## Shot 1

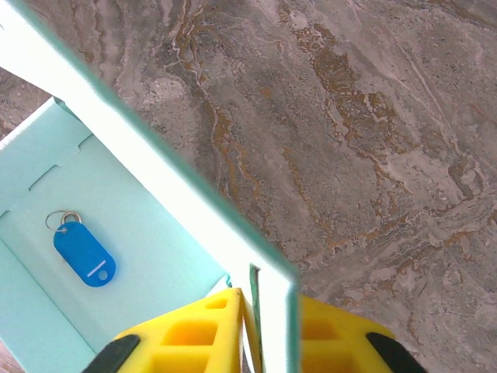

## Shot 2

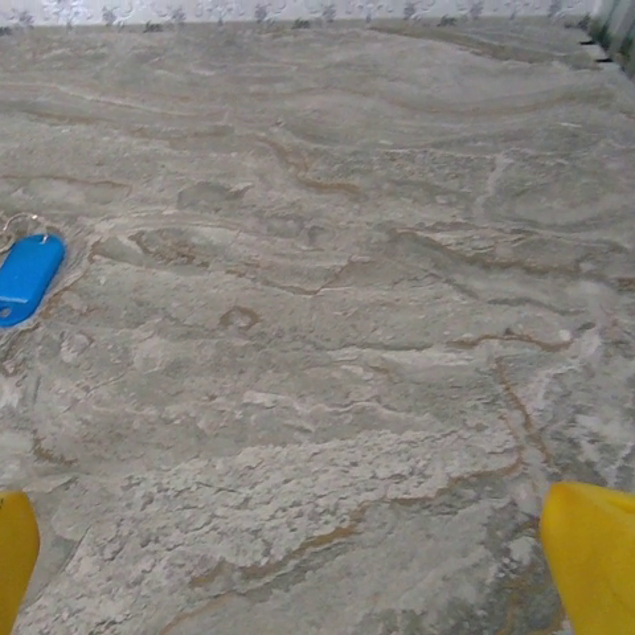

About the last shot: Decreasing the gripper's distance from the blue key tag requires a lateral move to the left.
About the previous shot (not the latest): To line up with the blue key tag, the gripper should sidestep left.
